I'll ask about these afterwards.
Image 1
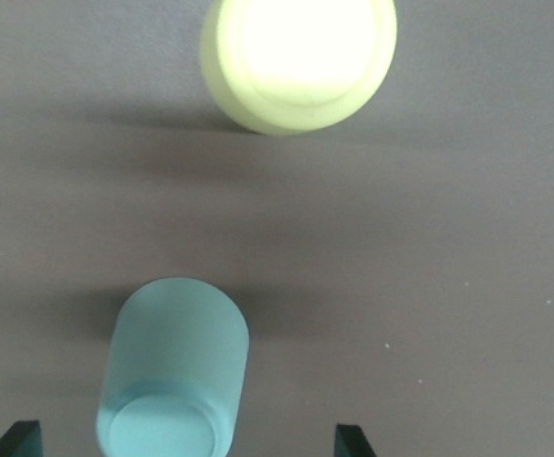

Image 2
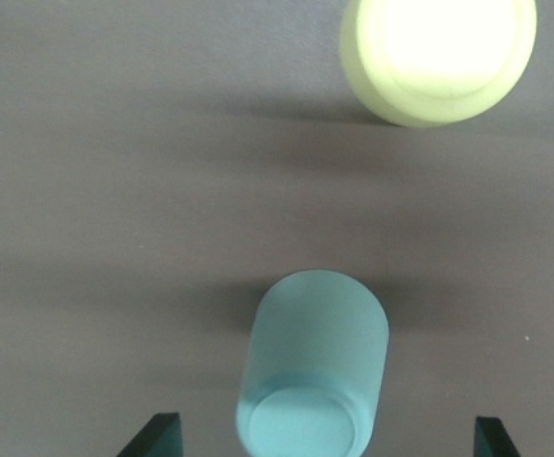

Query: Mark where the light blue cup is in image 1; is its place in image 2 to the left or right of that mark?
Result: right
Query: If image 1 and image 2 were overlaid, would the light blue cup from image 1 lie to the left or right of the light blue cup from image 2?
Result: left
